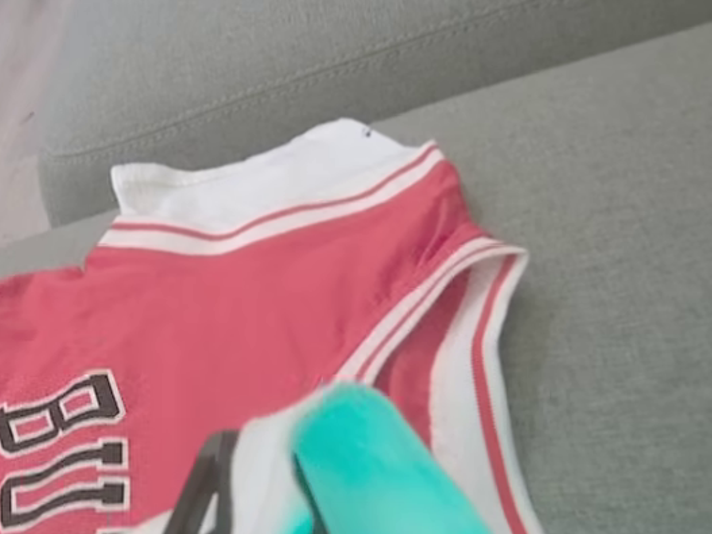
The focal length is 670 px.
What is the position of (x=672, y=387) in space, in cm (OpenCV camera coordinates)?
(8.7, 3.4, 19.8)

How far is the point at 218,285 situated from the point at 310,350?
58 millimetres

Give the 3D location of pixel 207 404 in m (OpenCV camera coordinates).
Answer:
(-0.051, 0.047, 0.221)

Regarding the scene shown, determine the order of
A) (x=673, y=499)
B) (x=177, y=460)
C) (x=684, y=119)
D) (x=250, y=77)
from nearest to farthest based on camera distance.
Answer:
(x=673, y=499) < (x=177, y=460) < (x=684, y=119) < (x=250, y=77)

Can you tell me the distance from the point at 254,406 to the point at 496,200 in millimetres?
122

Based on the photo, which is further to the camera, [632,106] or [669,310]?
[632,106]

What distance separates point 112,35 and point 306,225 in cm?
35.0

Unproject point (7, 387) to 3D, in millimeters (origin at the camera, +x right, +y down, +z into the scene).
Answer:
(-147, 49, 259)

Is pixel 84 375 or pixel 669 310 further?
pixel 84 375

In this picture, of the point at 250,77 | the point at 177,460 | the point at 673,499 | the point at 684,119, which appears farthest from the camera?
the point at 250,77

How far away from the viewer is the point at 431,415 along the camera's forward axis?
0.20m

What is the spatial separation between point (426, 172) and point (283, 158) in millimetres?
79

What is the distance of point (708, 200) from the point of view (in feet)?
0.80

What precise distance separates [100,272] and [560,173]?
0.627 ft

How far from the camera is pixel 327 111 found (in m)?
0.46

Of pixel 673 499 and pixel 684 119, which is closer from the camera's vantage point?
pixel 673 499

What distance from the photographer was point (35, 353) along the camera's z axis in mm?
266

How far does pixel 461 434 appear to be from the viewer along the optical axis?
7.47 inches

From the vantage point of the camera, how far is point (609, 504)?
17.7cm

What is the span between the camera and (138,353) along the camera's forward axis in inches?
9.71

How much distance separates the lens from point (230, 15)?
1.620 feet

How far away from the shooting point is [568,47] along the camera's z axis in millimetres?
444

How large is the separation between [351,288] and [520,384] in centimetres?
6.8
